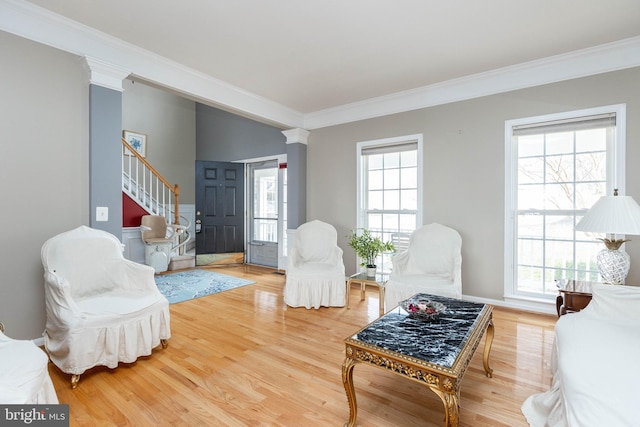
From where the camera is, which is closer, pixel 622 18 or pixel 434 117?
pixel 622 18

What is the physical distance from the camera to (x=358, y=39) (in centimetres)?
288

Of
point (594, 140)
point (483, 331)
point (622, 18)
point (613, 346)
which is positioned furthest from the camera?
point (594, 140)

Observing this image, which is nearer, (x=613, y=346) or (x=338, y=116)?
(x=613, y=346)

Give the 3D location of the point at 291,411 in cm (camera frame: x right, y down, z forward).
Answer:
(-17, 117, 182)

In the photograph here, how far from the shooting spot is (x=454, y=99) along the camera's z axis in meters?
3.86

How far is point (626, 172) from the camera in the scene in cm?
297

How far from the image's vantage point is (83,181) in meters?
2.79

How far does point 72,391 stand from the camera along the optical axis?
200cm

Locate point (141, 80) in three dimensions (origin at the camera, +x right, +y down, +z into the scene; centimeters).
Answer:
(-186, -138, 321)

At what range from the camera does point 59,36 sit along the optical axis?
8.59ft

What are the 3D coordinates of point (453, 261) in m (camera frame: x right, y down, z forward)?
(1.47, 0.53, 3.39)

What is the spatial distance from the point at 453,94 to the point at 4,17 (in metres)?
4.36

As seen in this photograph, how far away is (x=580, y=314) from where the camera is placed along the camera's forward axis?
6.24 feet

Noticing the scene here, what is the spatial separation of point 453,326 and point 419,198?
253 cm

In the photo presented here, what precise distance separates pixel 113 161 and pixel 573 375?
3603 millimetres

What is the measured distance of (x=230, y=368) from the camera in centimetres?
230

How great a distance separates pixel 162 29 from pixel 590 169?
4394 millimetres

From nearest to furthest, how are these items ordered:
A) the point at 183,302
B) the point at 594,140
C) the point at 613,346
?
the point at 613,346, the point at 594,140, the point at 183,302

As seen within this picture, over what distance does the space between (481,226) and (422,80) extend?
192cm

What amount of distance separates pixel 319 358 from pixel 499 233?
8.39 feet

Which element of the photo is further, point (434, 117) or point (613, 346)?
point (434, 117)

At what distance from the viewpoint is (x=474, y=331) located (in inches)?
70.4
